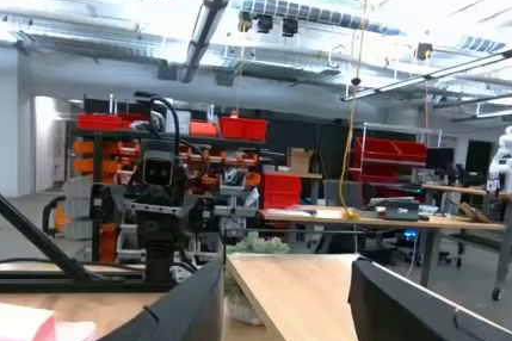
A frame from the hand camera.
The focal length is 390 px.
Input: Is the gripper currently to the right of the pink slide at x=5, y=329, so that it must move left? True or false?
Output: True.
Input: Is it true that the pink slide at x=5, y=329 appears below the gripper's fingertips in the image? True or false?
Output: True.
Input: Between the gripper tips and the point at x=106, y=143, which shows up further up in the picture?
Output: In the picture, the point at x=106, y=143 appears further up.
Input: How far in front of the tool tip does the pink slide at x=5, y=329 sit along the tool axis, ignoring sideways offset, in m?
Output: 0.219 m ahead.
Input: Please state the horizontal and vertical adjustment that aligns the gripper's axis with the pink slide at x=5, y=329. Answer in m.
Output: Shift 0.253 m left and 0.187 m down.
